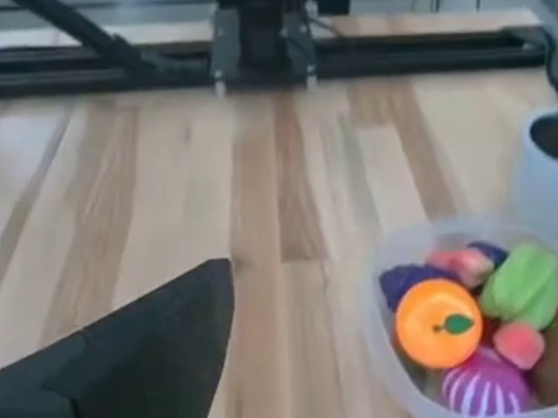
**With the gripper opened to 8 cm, will the toy orange fit between the fingers?**
yes

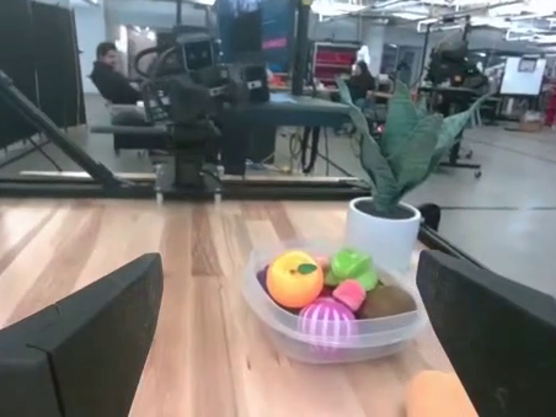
**With the gripper opened to 12 cm, will the orange toy fruit at x=294, y=274 fit between the fingers?**
yes

